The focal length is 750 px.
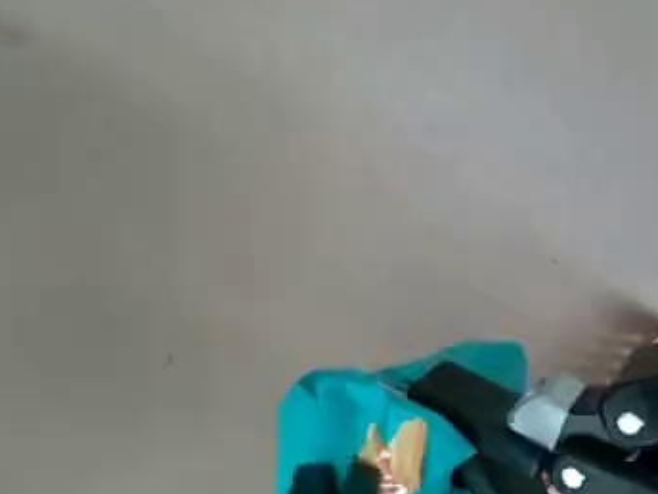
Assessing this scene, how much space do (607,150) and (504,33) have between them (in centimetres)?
15.0

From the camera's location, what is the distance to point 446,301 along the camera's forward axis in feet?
2.12

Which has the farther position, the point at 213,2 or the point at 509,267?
the point at 509,267

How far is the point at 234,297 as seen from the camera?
1.927 feet

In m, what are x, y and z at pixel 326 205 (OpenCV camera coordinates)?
(-0.001, -0.032, 0.585)

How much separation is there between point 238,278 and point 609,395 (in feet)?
1.38

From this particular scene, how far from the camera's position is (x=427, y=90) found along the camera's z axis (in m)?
0.58

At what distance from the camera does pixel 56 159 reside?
519mm

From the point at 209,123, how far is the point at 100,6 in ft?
0.34

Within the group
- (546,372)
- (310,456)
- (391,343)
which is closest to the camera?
(310,456)

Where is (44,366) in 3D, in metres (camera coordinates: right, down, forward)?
(-0.210, 0.089, 0.562)

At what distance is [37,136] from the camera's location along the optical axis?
1.675ft

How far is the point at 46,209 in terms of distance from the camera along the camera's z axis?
0.53 meters

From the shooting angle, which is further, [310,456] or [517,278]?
[517,278]

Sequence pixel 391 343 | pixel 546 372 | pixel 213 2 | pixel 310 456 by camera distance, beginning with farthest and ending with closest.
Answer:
pixel 546 372
pixel 391 343
pixel 213 2
pixel 310 456

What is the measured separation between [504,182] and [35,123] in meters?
0.36

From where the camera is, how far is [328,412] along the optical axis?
6.19 inches

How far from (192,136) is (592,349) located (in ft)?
1.42

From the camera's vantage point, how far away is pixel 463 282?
64.4 cm

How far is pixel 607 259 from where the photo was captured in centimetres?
68.2

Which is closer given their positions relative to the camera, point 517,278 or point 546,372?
point 517,278

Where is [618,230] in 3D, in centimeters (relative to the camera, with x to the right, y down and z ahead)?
(27.0, -1.5, 67.5)

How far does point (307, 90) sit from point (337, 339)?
0.21 m
